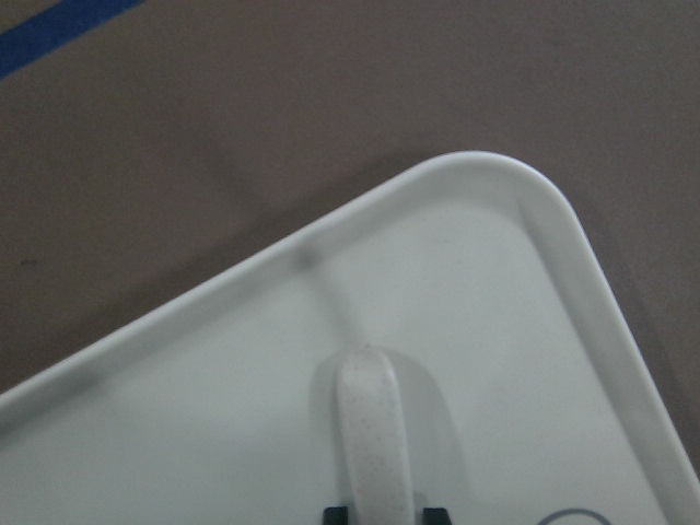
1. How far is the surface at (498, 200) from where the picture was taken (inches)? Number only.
5.9
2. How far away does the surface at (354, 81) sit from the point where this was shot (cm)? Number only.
14.6
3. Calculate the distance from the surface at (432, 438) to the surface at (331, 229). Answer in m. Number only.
0.071
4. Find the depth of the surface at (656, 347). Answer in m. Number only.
0.163
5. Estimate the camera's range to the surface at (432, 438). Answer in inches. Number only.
6.2
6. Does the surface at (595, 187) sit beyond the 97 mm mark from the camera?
Yes
